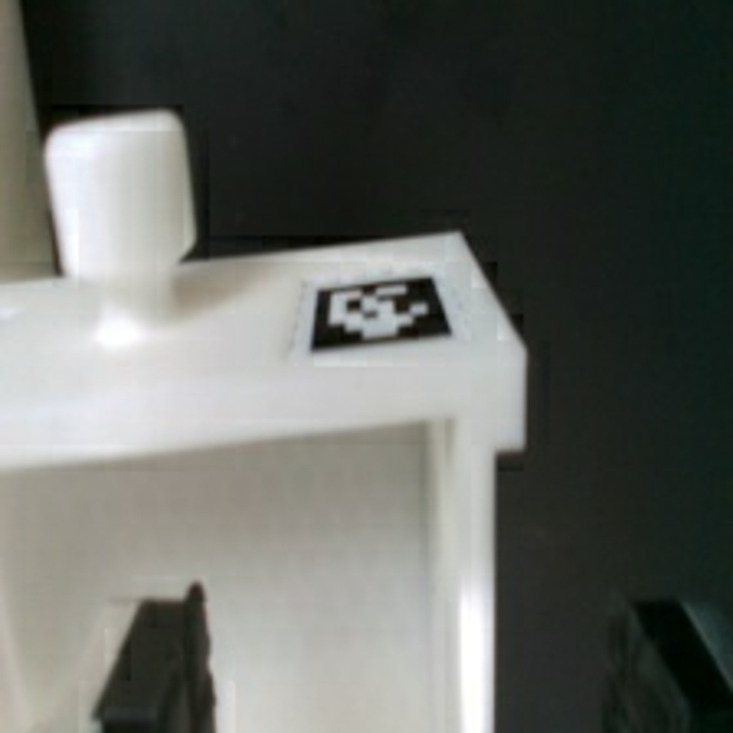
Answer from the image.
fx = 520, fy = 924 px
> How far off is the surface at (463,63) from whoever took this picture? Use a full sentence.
The estimated depth of the surface at (463,63) from the camera is 14.6 cm.
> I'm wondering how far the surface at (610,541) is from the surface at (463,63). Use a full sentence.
The Euclidean distance from the surface at (463,63) to the surface at (610,541) measures 10.2 cm.
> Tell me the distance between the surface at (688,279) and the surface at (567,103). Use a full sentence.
From the surface at (688,279) to the surface at (567,103) it is 5.0 cm.
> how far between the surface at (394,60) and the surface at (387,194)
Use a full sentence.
The direct distance between the surface at (394,60) and the surface at (387,194) works out to 2.1 cm.
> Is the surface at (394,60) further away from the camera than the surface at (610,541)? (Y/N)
N.
